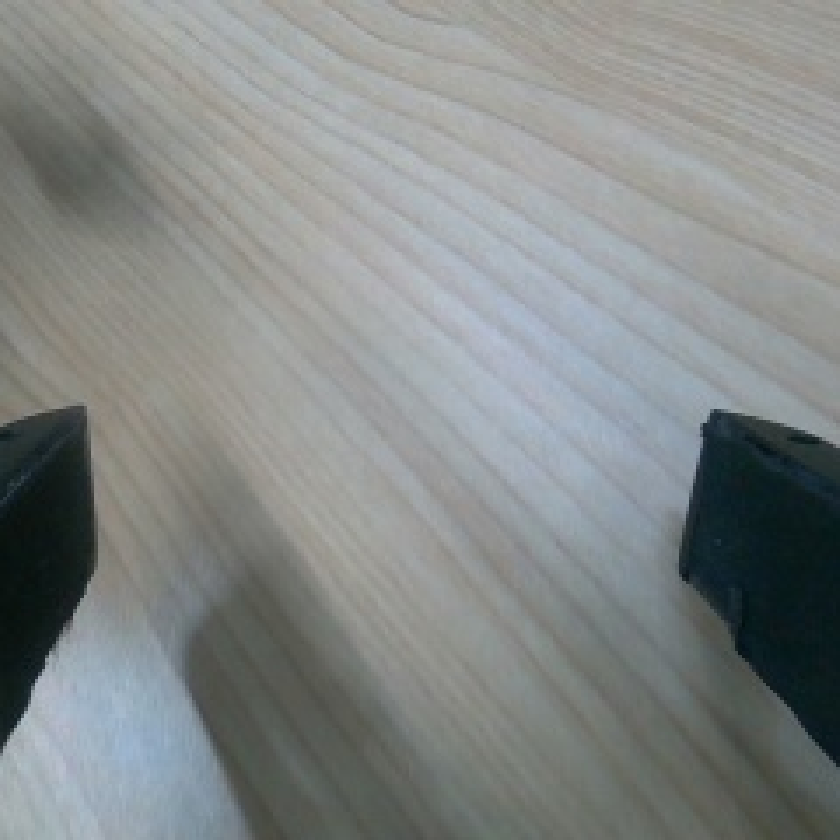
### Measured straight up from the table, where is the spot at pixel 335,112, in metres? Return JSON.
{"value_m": 0.000}

